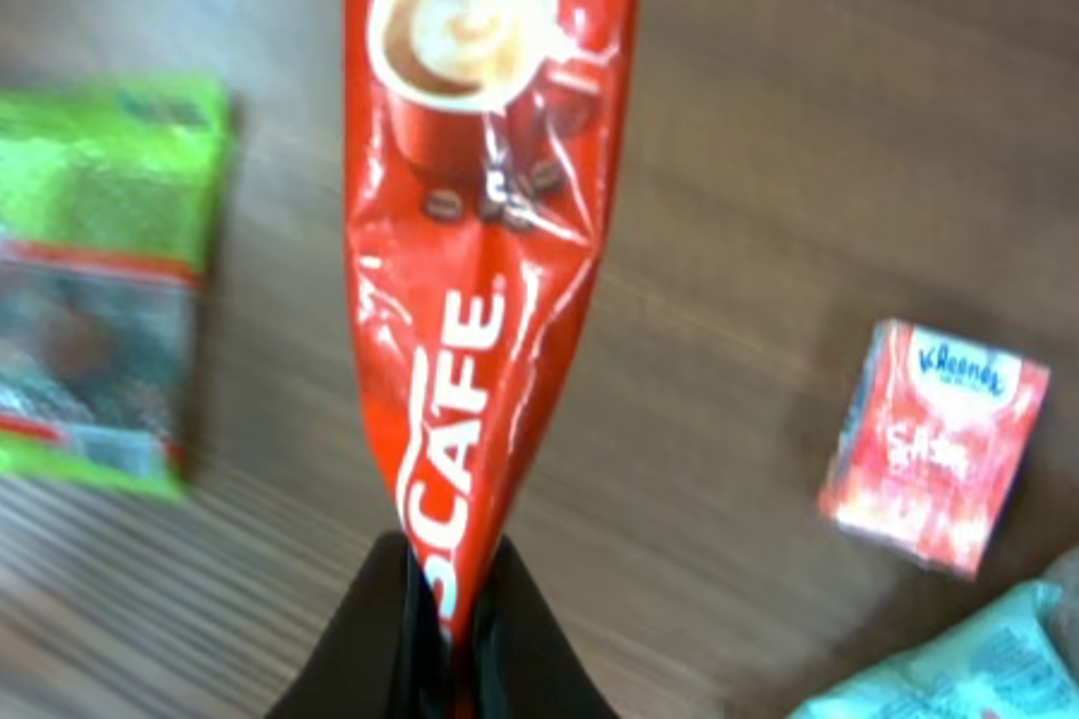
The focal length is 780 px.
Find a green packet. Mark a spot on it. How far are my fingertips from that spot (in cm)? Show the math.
Where the fingertips would meet: at (446, 571), depth ≈ 9.5 cm
Green packet: at (68, 176), depth ≈ 35.0 cm
Forward = object depth − fingertip depth = 35.0 − 9.5 = 25.5 cm
Right of the fingertips ≈ -17.1 cm
Down from the fingertips ≈ -8.4 cm
Distance = √(forward² + right² + down²) = √(25.5² + (-17.1)² + (-8.4)²) = 31.8 cm
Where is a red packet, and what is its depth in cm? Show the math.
Pixel: (948, 396)
Opposite edges: (899, 546), (967, 341)
Span in the image = √((967 − 899)² + (546 − 341)²) = 216 px
True span ≈ 7.5 cm
Distance from the camera = focal length × true span ÷ span in the image = 780 × 7.5 ÷ 216 = 27.1 cm
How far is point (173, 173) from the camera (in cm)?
34.0
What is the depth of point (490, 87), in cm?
7.9
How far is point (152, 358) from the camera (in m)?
0.34
